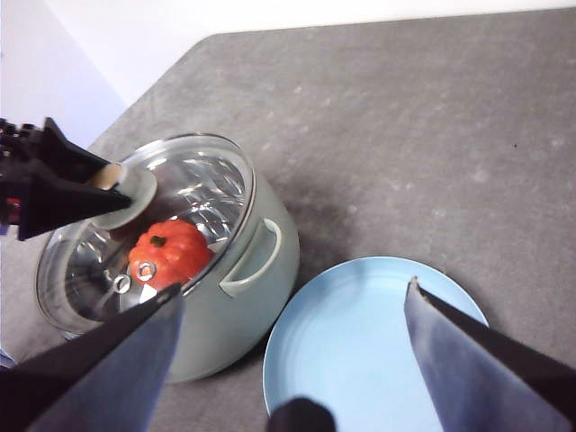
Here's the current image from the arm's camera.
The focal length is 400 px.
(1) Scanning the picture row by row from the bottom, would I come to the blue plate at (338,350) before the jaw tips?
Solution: Yep.
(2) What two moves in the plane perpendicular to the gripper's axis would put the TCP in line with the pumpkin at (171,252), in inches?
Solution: 4.9 in to the left, 4.3 in down.
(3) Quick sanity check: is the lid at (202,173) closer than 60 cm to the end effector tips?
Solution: Yep.
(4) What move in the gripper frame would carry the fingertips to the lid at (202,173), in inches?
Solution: 4.2 in to the left, 2.2 in down, 13.7 in forward.
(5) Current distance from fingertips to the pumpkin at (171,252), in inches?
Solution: ~11.8 in.
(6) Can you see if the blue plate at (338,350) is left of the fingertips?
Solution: Nope.
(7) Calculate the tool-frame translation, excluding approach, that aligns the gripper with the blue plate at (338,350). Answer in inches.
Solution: 1.7 in to the right, 7.4 in down.
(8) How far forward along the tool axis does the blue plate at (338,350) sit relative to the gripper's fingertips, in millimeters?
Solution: ~198 mm.
